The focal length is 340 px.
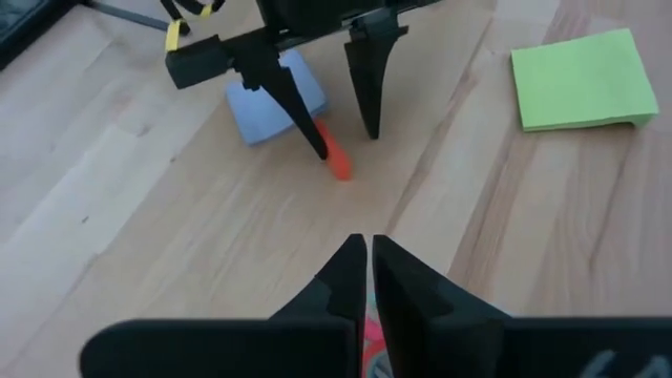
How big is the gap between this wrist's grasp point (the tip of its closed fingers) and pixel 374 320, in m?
0.104

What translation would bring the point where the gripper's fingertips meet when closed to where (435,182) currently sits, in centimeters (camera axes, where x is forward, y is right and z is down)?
(12.7, 5.7, -2.6)

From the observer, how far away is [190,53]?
189mm

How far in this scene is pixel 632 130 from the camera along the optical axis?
8.96 inches

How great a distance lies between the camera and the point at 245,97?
0.988 ft

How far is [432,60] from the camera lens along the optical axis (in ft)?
0.939

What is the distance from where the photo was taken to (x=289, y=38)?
214mm

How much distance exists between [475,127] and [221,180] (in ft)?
0.653

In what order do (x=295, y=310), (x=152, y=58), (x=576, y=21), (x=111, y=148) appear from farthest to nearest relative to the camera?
(x=152, y=58) > (x=111, y=148) > (x=576, y=21) > (x=295, y=310)

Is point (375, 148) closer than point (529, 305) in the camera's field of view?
No

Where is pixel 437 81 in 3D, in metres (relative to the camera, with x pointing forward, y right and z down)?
(0.275, 0.080, -0.090)

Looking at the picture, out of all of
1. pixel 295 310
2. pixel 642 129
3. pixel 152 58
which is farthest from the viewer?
pixel 152 58

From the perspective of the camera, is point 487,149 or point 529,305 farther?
point 487,149

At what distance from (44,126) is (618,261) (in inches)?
19.33

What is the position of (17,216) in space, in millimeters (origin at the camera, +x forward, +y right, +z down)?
(290, -277, 21)

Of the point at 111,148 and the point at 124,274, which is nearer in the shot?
the point at 124,274

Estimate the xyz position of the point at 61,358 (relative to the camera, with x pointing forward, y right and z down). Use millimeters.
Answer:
(228, -187, 112)

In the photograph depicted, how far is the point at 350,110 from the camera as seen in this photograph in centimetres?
27.8

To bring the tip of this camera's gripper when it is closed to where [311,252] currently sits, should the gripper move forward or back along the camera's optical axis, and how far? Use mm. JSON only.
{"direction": "forward", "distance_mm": 120}

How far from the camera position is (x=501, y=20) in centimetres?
29.3

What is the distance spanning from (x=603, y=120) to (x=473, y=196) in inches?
3.88

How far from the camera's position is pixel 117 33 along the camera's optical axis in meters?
0.389

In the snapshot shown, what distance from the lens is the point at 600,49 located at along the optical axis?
0.242m

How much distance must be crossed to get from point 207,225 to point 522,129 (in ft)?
0.788

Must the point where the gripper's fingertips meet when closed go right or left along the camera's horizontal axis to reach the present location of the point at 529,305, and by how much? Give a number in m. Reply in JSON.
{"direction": "right", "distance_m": 0.099}

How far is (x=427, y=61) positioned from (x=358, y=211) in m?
0.147

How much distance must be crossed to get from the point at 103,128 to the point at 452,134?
316mm
